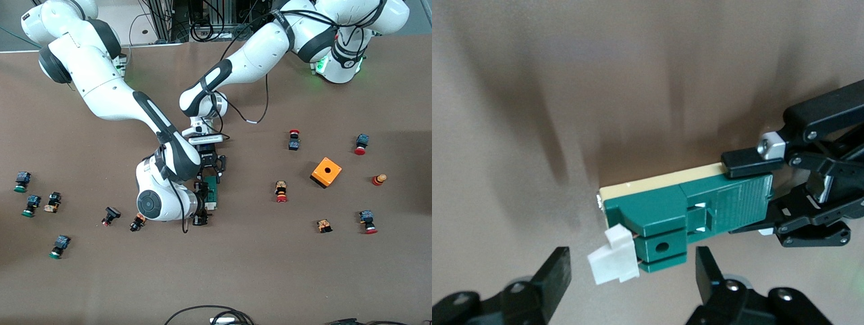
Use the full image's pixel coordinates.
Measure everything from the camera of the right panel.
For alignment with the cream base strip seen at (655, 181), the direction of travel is right.
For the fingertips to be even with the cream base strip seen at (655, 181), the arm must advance 1 inch.
